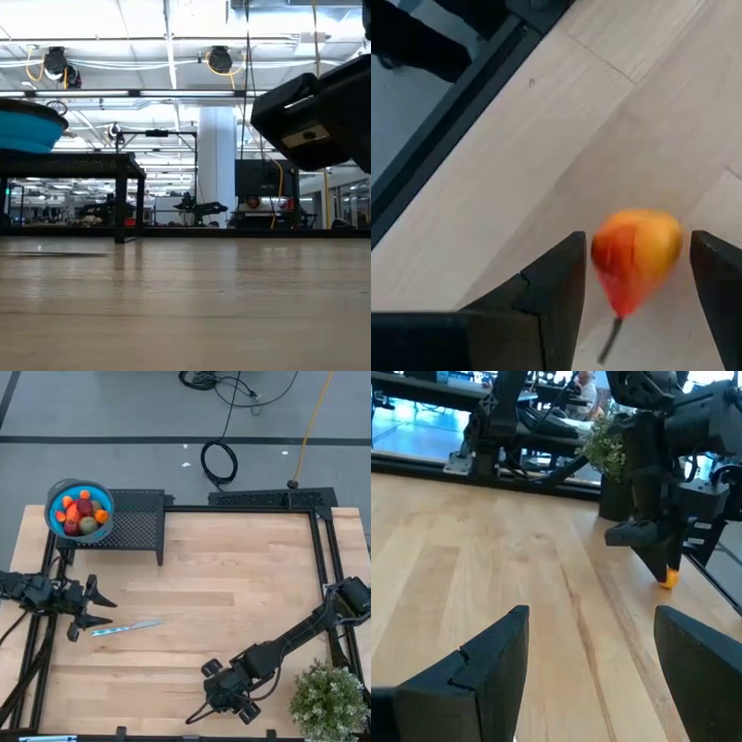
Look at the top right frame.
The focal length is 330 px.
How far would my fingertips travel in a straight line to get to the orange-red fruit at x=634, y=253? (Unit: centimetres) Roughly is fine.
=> 1 centimeter
